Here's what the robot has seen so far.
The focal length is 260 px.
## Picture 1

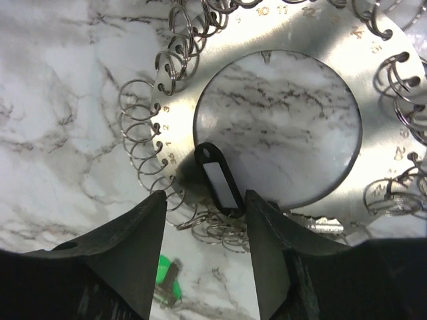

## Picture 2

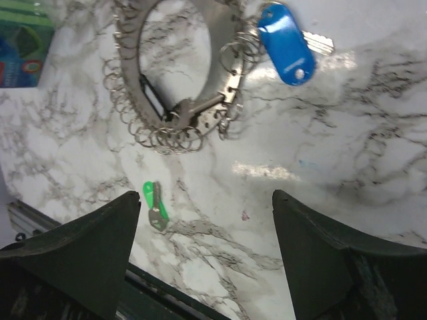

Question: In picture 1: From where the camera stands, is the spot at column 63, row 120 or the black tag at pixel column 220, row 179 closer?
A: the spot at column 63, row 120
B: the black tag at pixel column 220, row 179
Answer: B

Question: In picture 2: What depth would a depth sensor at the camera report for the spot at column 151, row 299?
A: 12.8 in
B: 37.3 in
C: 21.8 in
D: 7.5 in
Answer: A

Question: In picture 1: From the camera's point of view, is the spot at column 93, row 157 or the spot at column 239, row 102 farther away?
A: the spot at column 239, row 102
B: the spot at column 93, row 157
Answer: B

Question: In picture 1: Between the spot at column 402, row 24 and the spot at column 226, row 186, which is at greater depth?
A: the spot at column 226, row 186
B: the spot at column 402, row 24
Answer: A

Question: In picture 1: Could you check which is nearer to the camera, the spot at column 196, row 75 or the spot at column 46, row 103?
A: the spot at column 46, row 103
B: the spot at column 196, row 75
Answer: B

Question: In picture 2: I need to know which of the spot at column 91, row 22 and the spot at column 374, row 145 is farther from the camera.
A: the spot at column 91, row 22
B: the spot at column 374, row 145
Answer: A

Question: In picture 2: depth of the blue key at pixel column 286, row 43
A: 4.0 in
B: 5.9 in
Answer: B

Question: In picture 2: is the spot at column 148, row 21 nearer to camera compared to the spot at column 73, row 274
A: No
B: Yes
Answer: A

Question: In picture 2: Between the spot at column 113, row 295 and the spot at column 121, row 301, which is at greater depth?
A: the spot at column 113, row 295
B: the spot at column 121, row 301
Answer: B

